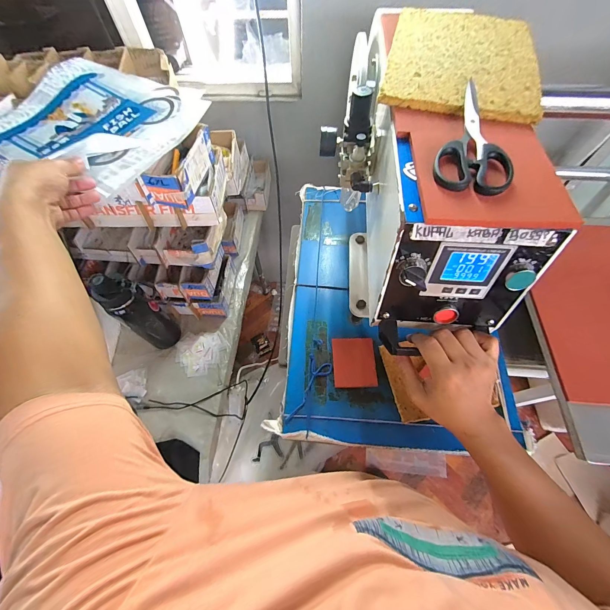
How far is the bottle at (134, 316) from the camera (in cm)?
63.7
